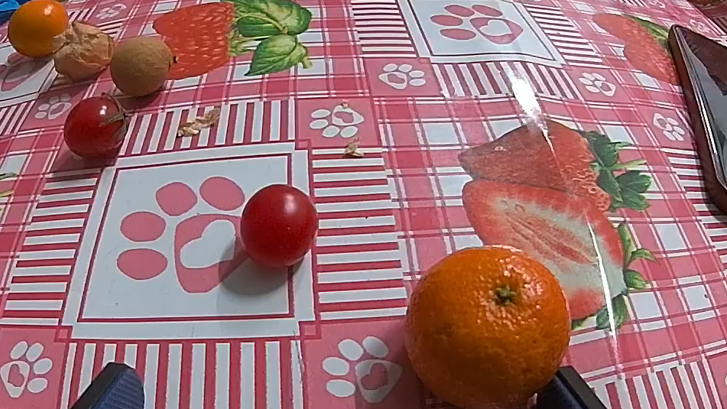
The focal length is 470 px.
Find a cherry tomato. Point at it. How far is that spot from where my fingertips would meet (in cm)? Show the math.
Where the fingertips would meet: at (337, 356), depth: about 13.1 cm
Cherry tomato: at (280, 216), depth: about 12.6 cm
Ahead = object depth - fingertip depth = 12.6 - 13.1 = -0.5 cm
Right of the fingertips: about -1.5 cm
Down from the fingertips: about -3.9 cm
Total distance = sqrt(ahead^2 + right^2 + down^2) = sqrt((-0.5)^2 + (-1.5)^2 + (-3.9)^2) = 4.2 cm
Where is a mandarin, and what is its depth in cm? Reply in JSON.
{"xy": [488, 326], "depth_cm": 9.3}
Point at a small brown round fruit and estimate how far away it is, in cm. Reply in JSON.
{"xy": [140, 64], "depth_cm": 17.1}
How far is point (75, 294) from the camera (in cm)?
13.1
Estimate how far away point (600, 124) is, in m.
0.179
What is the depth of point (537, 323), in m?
0.093
